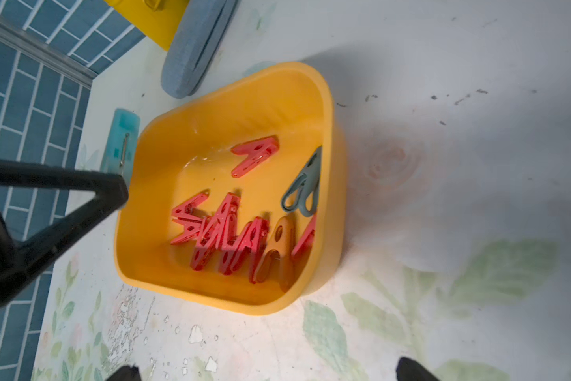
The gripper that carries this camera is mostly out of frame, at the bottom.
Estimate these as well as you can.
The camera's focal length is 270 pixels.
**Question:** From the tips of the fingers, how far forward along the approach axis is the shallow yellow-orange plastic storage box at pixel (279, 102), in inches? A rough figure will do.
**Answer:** Around 7 in to go.

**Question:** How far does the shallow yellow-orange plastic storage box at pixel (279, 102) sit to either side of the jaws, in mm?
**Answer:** That's 14 mm to the right.

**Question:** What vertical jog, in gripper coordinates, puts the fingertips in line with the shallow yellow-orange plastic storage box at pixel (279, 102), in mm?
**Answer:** You'd move 71 mm up.

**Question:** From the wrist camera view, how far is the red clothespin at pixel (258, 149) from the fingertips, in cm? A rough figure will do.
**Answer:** About 21 cm.

